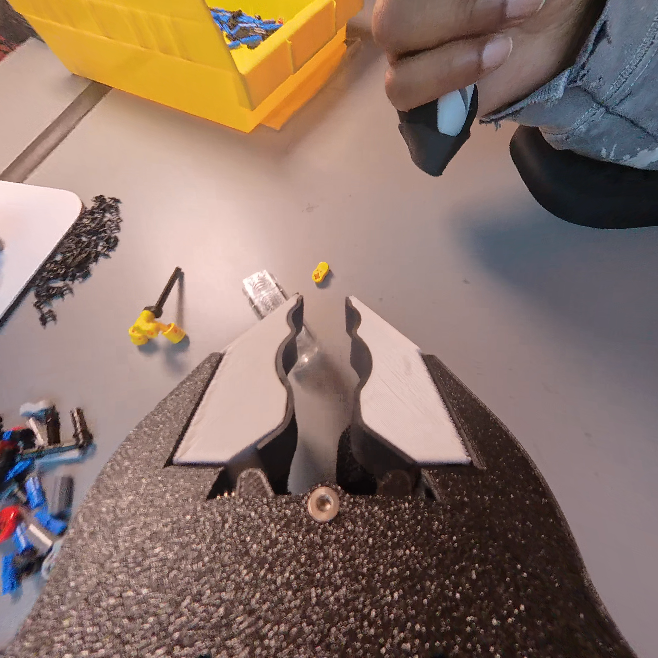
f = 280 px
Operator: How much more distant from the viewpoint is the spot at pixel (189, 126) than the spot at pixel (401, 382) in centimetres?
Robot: 18.7 cm
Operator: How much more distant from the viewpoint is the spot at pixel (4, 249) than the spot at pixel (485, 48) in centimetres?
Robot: 10.0 cm
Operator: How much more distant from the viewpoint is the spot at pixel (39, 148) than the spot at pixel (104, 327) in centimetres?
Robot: 8.2 cm
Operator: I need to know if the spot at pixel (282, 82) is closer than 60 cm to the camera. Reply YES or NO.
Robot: YES
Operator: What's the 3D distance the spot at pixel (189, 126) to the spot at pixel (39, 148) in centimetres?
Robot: 14.6 cm
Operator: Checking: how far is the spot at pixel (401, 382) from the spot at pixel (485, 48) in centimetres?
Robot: 14.0 cm
